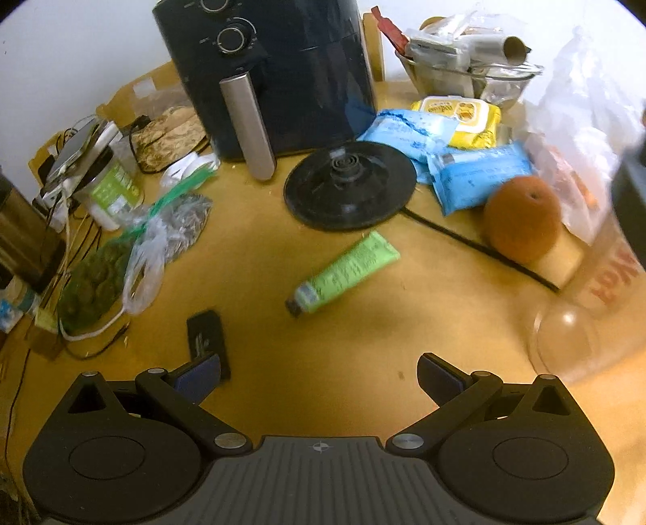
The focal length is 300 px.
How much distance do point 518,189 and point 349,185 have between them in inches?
6.89

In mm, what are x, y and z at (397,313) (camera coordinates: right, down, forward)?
(65, 26, 251)

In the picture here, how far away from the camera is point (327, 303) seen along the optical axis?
0.887ft

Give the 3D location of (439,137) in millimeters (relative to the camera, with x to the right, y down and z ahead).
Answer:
(145, -176, 319)

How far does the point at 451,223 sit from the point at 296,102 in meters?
0.234

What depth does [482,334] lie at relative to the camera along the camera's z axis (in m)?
0.223

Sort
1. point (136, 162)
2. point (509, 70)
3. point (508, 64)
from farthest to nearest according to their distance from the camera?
1. point (136, 162)
2. point (509, 70)
3. point (508, 64)

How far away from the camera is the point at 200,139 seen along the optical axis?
494 millimetres

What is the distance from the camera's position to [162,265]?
335 millimetres

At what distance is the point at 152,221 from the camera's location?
34.4cm

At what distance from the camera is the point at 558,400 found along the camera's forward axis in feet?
0.211

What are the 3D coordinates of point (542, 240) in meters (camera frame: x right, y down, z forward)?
(0.191, -0.036, 0.208)

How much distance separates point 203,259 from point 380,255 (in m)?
0.202

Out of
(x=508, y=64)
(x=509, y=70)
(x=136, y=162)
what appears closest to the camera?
(x=508, y=64)

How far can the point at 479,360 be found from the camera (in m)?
0.213

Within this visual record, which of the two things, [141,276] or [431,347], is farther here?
[141,276]

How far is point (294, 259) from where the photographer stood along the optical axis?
30.6 cm

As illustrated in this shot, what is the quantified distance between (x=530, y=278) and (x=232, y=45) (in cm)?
38.8

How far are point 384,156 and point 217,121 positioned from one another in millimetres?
234

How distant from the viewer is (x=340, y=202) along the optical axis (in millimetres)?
310

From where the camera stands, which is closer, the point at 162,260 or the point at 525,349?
the point at 525,349

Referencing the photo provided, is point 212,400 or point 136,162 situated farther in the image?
point 136,162

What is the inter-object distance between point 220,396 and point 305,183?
24.7cm
